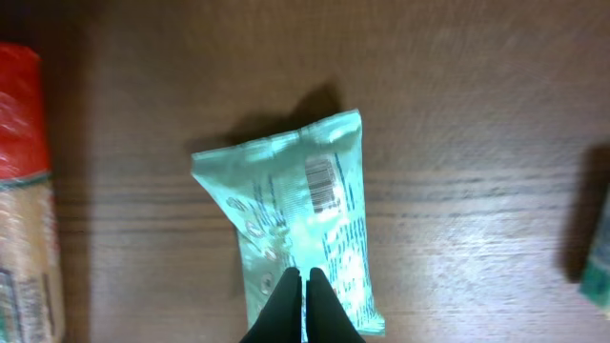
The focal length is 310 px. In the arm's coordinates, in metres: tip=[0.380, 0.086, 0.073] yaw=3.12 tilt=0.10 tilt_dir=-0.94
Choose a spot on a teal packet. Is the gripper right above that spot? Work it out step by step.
Teal packet: at (280, 180)
Where the gripper would land: (309, 202)
Error right in the image: about -0.014 m
Error up in the image: about 0.010 m
Image right, in the arm's axes = (cos(yaw), sin(yaw)) = (cos(3.12), sin(3.12)) = (-1.000, 0.022)
Image up, in the arm's axes = (-sin(yaw), cos(yaw)) = (-0.022, -1.000)
Move = error right * image right + error up * image up = -0.014 * (-1.000, 0.022) + 0.010 * (-0.022, -1.000) = (0.014, -0.010) m
Goal = tip + move = (0.380, 0.086) + (0.014, -0.010) = (0.394, 0.076) m
Distance to move = sqrt(0.014^2 + (-0.010)^2) = 0.017 m
Lined up (within 0.02 m)? 0.017 < 0.02, so yes
